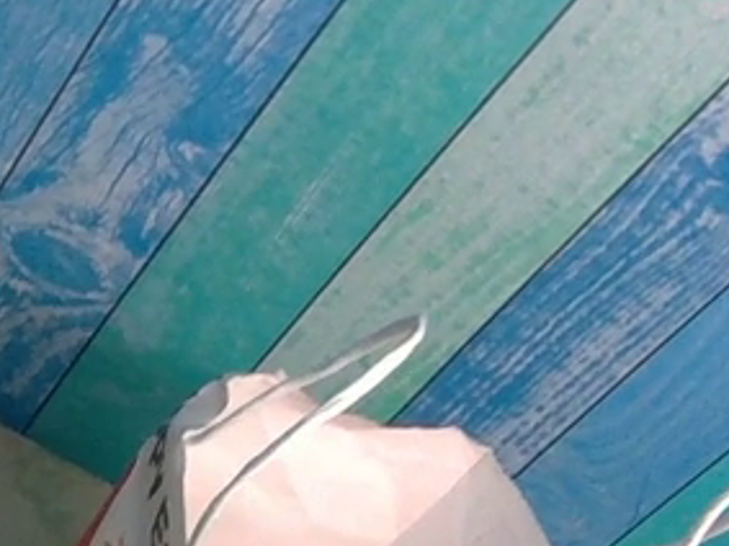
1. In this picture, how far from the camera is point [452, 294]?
Roughly 61.8 cm
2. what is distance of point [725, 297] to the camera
Roughly 62.9 cm
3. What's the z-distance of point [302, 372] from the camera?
Roughly 63.5 cm
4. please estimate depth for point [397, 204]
Roughly 58.7 cm
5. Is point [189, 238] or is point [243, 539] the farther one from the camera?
Point [189, 238]
